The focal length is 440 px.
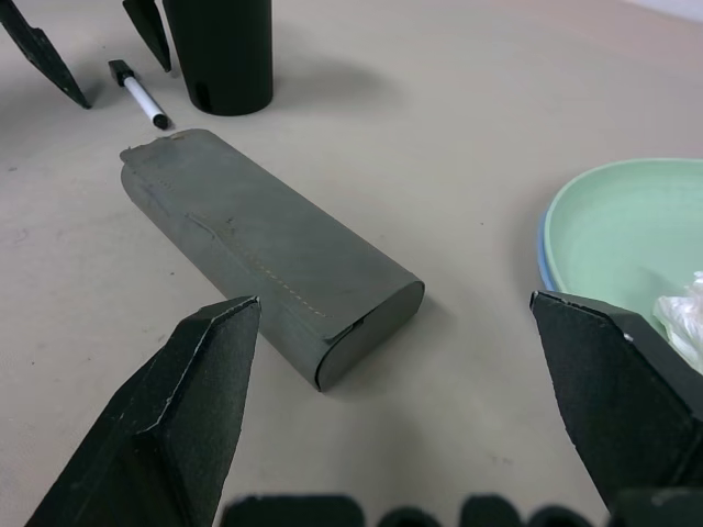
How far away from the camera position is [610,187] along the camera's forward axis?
0.215m

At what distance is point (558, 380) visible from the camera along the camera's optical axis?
9.0 centimetres

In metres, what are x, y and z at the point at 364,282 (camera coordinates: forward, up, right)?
(0.155, -0.007, 0.007)

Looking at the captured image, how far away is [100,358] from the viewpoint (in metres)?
0.163

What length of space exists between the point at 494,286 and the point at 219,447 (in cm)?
15.2

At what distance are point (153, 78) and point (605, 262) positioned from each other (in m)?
0.321

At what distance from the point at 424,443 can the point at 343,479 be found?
3.0 cm

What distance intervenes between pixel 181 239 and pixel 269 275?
0.055 m

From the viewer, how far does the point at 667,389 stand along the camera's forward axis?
0.062 meters

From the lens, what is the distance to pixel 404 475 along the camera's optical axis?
5.38 inches

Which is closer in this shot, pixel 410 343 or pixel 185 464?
pixel 185 464

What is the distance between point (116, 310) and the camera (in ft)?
0.591

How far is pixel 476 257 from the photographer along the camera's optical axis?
20.9 centimetres

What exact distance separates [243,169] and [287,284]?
0.076m

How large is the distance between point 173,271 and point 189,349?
13.9cm

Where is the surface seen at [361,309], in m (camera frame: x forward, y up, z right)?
(0.146, -0.015, 0.005)

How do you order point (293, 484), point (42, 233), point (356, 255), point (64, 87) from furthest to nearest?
1. point (64, 87)
2. point (42, 233)
3. point (356, 255)
4. point (293, 484)

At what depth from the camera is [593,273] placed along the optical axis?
0.630 ft

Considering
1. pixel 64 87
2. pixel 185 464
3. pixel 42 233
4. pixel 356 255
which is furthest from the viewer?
pixel 64 87

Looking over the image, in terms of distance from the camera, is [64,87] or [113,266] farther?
[64,87]

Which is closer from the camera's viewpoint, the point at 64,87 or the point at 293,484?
the point at 293,484

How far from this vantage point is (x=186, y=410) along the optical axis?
0.064 metres

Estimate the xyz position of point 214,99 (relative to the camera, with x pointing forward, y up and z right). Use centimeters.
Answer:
(27.4, 10.4, -8.3)
